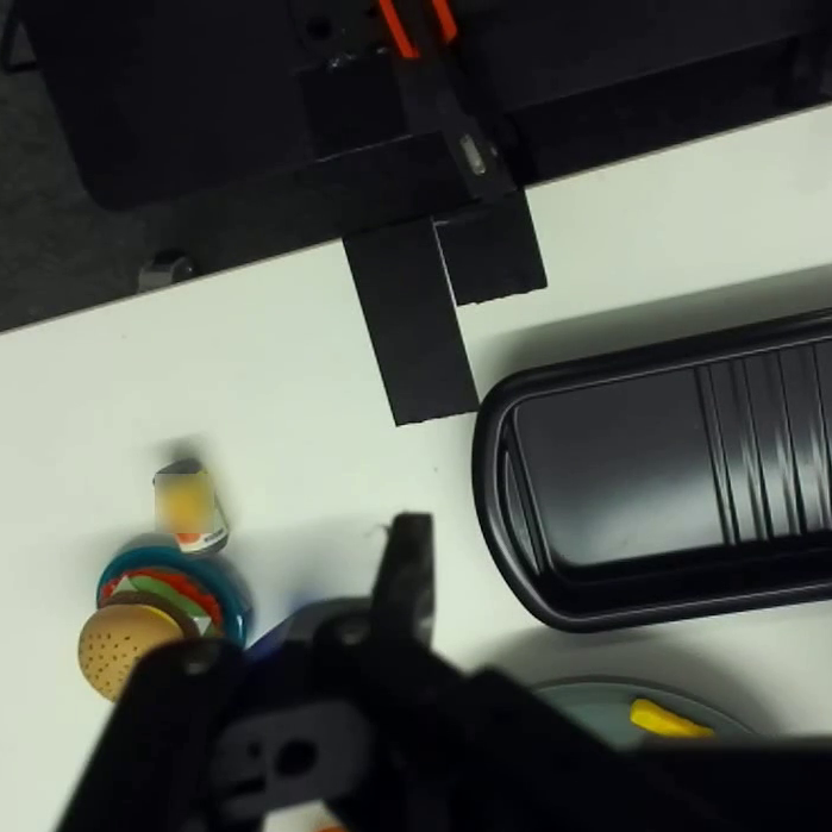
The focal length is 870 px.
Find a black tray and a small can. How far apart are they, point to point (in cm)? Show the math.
Black tray: pixel (708, 468), depth: about 47.6 cm
Small can: pixel (189, 510), depth: about 51.2 cm
Offset across the image: about 29.7 cm
Depth offset = 51.2 - 47.6 = 3.6 cm
Total distance = sqrt(offset across the image^2 + depth offset^2) = sqrt(29.7^2 + 3.6^2) = 29.9 cm
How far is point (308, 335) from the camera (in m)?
0.490
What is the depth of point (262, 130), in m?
0.444
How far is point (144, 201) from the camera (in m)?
0.468
